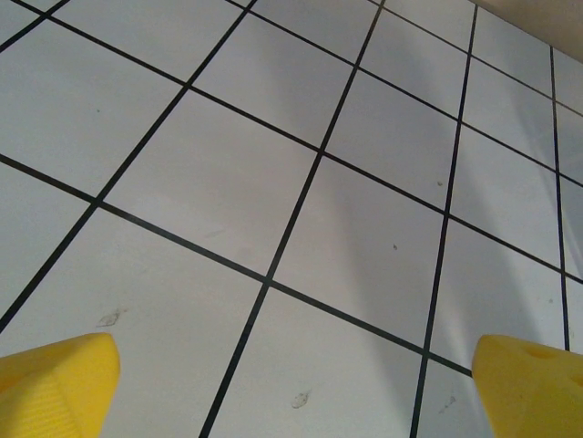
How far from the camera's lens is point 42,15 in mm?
230

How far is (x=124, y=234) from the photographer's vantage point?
18.5 centimetres

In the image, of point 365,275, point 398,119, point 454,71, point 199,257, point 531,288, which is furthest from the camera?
point 454,71

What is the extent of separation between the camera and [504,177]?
289 mm

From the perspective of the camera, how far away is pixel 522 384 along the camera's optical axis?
0.248 feet

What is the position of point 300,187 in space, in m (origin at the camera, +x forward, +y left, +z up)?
(0.229, -0.007, 0.021)

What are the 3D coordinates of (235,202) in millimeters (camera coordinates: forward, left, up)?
(211, 32, 11)

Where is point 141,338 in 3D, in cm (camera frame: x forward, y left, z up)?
(16.7, 6.9, -5.4)

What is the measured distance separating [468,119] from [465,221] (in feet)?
0.350

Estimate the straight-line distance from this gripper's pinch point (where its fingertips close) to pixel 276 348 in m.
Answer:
0.094

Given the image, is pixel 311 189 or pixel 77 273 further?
pixel 311 189

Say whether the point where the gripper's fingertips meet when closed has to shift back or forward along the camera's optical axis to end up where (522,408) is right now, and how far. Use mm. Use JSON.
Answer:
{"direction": "back", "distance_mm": 18}

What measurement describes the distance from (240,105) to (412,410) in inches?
8.28

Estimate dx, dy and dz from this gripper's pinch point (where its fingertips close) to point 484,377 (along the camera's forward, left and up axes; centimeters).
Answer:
(-0.4, -4.8, -0.5)

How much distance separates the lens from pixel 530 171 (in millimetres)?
303

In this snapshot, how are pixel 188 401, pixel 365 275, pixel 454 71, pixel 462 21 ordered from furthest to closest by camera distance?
pixel 462 21 → pixel 454 71 → pixel 365 275 → pixel 188 401

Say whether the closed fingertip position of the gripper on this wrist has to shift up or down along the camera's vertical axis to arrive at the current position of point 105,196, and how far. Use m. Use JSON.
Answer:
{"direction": "up", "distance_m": 0.047}

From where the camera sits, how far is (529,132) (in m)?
0.326

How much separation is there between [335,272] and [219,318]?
2.81 inches

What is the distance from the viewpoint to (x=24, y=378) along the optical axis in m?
0.068

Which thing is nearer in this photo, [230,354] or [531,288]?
[230,354]

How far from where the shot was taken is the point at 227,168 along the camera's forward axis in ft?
0.720

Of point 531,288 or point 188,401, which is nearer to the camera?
point 188,401

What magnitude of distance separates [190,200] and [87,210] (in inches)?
2.06

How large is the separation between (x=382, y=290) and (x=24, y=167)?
20.7 centimetres

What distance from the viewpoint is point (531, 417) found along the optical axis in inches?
2.87
